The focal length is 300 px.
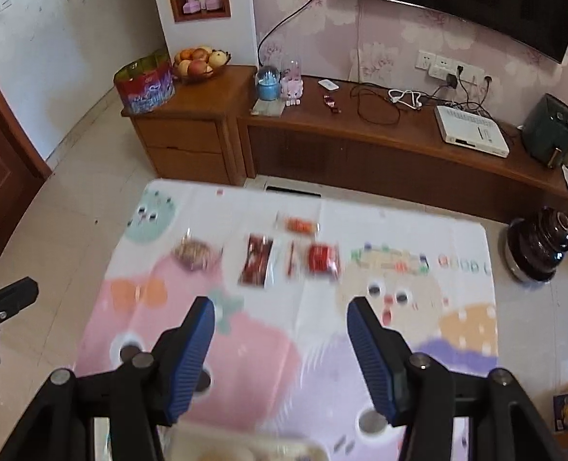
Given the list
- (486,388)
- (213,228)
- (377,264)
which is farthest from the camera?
(213,228)

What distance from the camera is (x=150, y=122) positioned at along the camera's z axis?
3.595 ft

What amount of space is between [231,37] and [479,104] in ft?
4.048

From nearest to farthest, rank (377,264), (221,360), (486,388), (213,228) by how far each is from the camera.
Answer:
(486,388) → (221,360) → (377,264) → (213,228)

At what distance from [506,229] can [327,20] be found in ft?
4.432

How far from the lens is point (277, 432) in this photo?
320 millimetres

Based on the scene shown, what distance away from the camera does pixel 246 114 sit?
1159mm

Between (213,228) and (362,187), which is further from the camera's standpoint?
(362,187)

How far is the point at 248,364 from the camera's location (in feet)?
1.224

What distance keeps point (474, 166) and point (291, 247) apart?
0.986 meters

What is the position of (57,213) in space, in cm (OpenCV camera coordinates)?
(-136.1, -9.9, 139.7)

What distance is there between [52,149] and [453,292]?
2.382 m

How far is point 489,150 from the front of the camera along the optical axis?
991mm

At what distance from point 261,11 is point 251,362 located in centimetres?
135.5

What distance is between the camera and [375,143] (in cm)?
108.3

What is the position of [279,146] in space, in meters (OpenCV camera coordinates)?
(-0.017, -0.365, 1.244)

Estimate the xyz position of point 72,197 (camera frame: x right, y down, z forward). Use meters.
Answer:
(-1.288, -0.198, 1.455)

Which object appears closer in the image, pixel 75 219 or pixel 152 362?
pixel 152 362

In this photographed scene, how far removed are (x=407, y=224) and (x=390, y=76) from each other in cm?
105.6

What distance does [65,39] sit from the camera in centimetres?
133.7

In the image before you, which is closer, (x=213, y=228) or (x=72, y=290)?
(x=213, y=228)

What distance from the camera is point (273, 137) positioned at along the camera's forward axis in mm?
1204

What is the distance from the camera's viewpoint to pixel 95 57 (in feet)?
5.540
